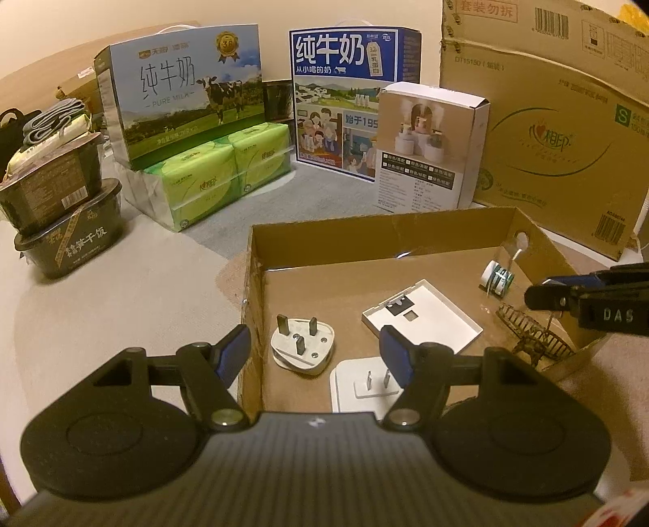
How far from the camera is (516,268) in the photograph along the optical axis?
1.090 ft

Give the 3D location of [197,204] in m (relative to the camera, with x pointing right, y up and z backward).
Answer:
(-0.177, 0.078, -0.420)

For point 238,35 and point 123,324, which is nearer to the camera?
point 123,324

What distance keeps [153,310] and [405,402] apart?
0.310m

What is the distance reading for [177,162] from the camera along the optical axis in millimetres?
393

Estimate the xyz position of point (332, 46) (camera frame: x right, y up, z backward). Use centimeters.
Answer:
(2.6, 35.6, -42.2)

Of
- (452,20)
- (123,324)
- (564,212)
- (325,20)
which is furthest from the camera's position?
(325,20)

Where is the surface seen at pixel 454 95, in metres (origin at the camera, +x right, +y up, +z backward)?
(0.184, 0.216, -0.331)

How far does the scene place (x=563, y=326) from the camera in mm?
251

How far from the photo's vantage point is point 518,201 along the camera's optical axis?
1.384 ft

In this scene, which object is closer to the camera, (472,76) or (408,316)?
(408,316)

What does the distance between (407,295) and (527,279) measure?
0.175m

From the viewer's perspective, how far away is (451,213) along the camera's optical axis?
32.4 centimetres

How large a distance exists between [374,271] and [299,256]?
87 mm

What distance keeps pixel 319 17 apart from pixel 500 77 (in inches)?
38.80

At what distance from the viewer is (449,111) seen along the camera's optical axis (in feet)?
1.012

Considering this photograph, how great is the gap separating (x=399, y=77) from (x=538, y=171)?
0.873 ft

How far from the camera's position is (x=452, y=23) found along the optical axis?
331 millimetres

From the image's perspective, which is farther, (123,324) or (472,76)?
(472,76)

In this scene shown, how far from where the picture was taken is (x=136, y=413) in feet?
0.175

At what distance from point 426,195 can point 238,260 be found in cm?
26.5

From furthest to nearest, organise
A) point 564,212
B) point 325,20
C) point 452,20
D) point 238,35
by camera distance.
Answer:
point 325,20 > point 238,35 > point 564,212 > point 452,20

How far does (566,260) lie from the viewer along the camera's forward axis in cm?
24.9
